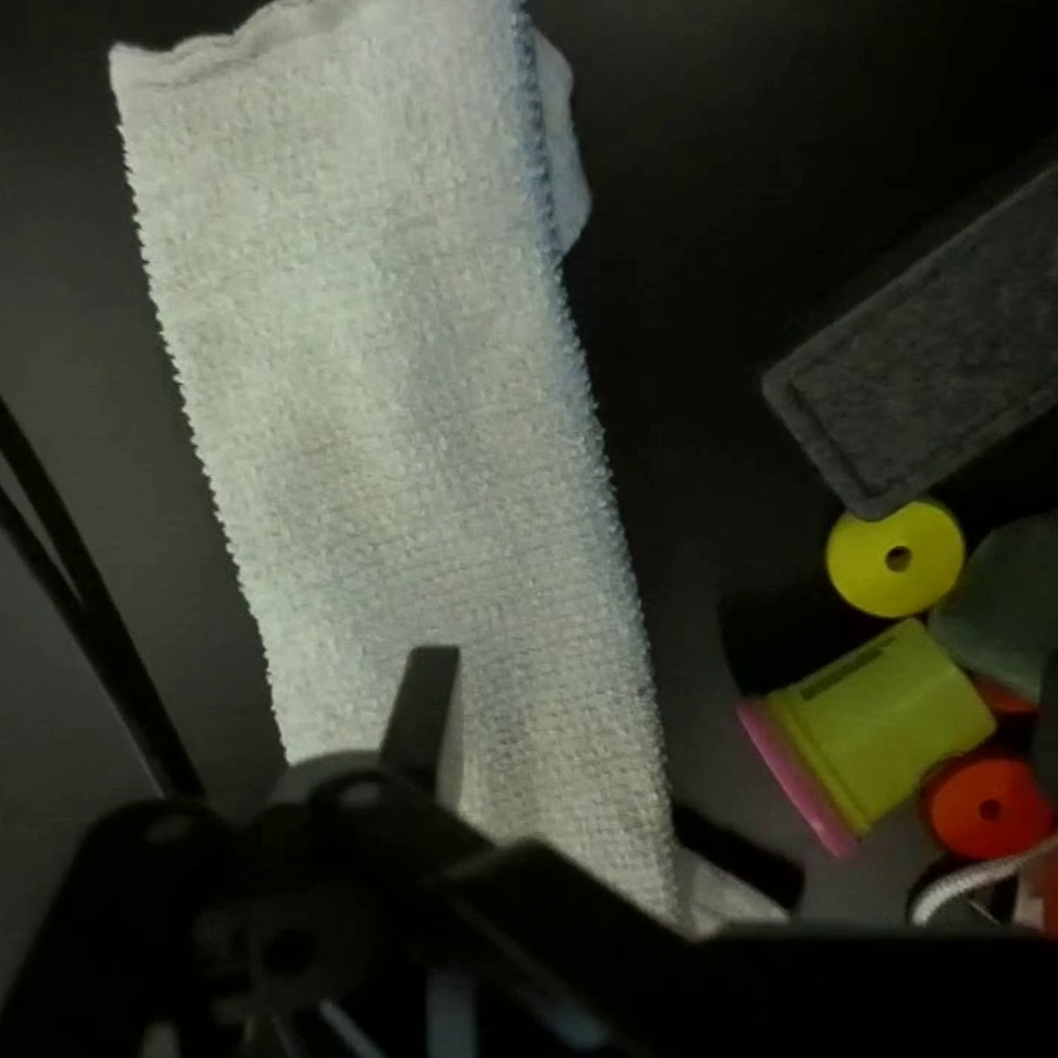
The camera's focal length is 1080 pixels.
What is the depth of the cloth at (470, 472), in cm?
29.8
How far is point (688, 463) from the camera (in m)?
0.299
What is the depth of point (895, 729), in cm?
28.8
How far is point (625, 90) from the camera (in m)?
0.267
